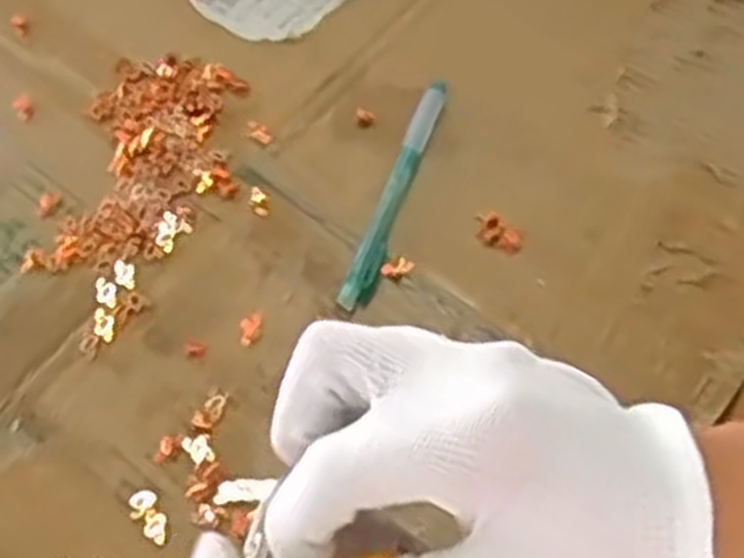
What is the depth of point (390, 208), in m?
0.479
